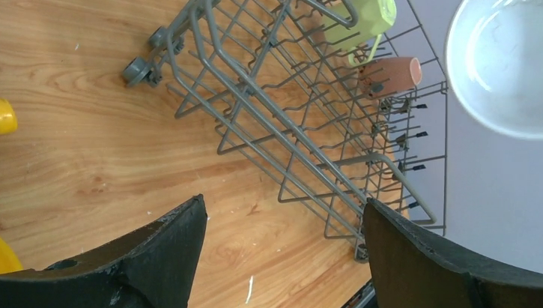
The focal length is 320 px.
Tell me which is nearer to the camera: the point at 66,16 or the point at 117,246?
the point at 117,246

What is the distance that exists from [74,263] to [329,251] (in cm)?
49.8

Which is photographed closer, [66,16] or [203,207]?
[203,207]

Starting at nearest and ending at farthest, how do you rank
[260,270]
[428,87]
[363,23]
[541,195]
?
[260,270] → [363,23] → [541,195] → [428,87]

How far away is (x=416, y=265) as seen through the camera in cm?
8.7

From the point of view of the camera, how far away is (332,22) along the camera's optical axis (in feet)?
1.90

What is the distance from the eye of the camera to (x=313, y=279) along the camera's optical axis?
49.1 centimetres

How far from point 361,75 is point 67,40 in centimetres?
49.9

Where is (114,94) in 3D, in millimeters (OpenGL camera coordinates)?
(-159, 60, -336)

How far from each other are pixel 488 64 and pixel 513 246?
713 mm

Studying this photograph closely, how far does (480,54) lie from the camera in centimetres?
20.8

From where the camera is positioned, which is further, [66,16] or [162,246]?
[66,16]

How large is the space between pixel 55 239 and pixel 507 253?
87.9 centimetres

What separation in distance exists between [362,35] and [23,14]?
1.527 ft

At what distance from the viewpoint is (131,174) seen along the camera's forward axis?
0.33 m

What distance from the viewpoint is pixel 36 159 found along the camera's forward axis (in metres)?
0.28

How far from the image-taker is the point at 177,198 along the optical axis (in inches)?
14.17

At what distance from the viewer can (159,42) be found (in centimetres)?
35.4

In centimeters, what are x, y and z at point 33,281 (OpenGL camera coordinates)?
(-3.4, -1.8, -4.8)

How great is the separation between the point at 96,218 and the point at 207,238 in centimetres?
12.1

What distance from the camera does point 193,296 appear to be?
34.6cm

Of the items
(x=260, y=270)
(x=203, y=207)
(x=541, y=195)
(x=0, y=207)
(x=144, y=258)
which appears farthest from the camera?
(x=541, y=195)

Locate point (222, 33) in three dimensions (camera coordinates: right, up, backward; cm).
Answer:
(-6.2, 15.3, -42.0)
